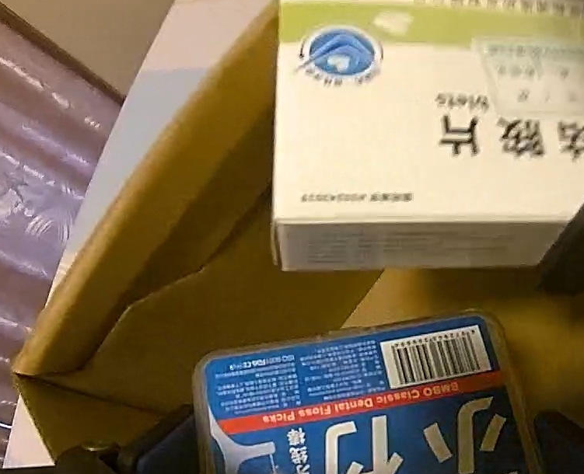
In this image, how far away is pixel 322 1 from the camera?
0.133 m

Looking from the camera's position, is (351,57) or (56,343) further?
(56,343)

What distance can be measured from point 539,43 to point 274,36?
0.071 meters

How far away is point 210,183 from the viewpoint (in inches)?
6.51

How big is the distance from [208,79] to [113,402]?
4.15 inches

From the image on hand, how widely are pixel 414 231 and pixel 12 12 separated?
126.9cm

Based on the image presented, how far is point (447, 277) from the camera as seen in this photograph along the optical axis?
22.6 cm

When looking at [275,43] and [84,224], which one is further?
[84,224]

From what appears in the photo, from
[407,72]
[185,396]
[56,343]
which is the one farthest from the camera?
[185,396]

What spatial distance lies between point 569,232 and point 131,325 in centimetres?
12.6

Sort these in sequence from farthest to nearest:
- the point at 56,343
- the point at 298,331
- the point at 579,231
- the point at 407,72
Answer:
the point at 298,331
the point at 56,343
the point at 407,72
the point at 579,231

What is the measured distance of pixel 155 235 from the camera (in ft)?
0.532

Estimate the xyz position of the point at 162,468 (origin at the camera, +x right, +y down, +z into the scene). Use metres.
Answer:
(-0.029, 0.049, 0.116)

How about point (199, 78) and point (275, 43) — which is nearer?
point (275, 43)

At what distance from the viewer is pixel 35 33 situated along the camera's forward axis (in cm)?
115.3

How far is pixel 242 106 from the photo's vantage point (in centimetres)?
16.0

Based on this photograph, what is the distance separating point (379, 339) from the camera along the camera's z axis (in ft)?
0.467

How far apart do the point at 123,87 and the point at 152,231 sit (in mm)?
1275

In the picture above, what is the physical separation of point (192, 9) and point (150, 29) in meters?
0.719

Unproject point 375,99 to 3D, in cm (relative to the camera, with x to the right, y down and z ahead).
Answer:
(1.7, -2.9, 12.0)

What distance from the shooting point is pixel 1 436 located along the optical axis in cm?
113.6

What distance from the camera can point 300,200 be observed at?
0.111m

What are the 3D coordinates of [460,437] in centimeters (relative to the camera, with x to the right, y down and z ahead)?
(3.9, 4.7, 12.7)
